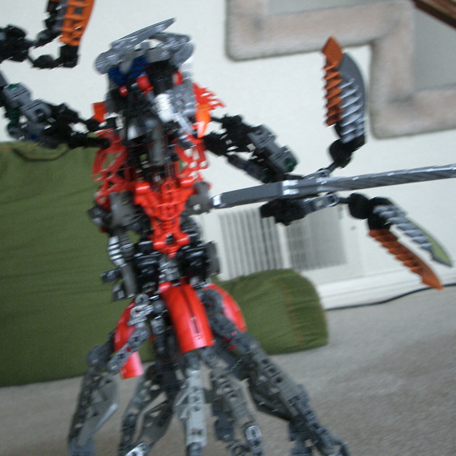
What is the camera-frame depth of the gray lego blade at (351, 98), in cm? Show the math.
Opposite edges: (345, 52), (343, 143)
True size across the line of sight ≈ 6.1 cm
Apparent size = sqrt((345 - 343)^2 + (143 - 52)^2) = 91 px
Focal length ≈ 860 px
Depth = focal length * true size / apparent size = 860 * 6.1 / 91 = 57.6 cm
